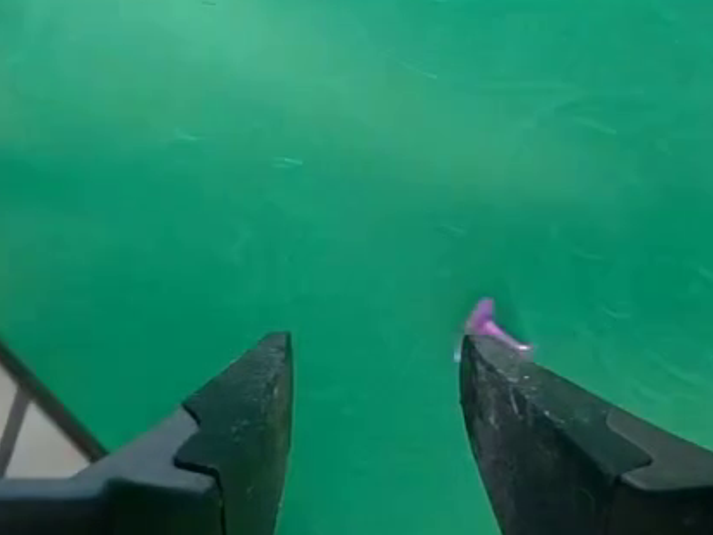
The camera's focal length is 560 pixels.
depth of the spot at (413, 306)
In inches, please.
around 7.9 in
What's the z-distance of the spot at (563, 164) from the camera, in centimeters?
around 17.4 cm
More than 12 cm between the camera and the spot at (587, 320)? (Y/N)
Y
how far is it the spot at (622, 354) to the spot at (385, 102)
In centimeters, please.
around 11.2 cm
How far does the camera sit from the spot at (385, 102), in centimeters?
around 19.8 cm
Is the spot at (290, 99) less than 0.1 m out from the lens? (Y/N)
N
